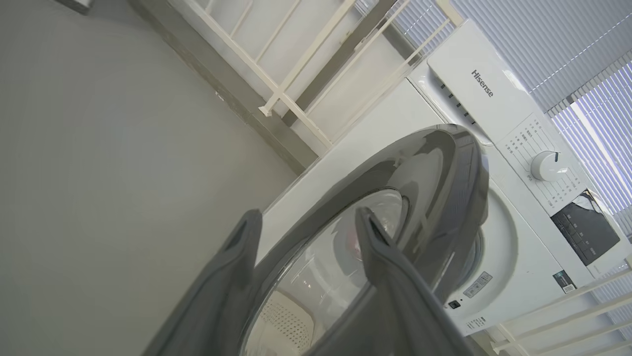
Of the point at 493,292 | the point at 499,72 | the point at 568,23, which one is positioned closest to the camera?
the point at 499,72

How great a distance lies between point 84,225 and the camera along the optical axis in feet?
1.754

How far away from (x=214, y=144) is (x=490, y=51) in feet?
3.125

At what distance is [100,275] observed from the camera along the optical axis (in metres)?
0.501

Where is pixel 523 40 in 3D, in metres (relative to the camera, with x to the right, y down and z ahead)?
(0.985, -0.622, 1.075)

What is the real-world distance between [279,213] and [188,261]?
0.985 ft

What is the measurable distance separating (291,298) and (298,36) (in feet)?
3.671

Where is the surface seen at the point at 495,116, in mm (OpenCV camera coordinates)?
(307, -94, 398)

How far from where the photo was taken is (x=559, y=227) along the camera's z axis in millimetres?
434

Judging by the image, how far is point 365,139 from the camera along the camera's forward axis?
1.505ft

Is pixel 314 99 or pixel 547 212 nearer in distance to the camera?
pixel 547 212

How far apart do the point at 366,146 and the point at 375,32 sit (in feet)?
2.954

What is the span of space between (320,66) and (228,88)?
0.478 metres

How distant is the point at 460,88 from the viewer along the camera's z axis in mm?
393

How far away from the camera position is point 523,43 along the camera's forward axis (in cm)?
107.8

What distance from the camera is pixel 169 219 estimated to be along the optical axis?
0.688 metres

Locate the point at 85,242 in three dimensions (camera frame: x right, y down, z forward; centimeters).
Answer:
(-52.1, 15.8, 51.7)

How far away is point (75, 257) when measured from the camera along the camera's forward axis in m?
0.489

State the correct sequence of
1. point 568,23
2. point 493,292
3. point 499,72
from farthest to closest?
point 568,23, point 493,292, point 499,72

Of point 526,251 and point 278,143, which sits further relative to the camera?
point 278,143

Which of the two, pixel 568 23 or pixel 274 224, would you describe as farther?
pixel 568 23

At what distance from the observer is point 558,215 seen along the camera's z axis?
42.8 cm

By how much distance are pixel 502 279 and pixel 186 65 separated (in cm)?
152.6
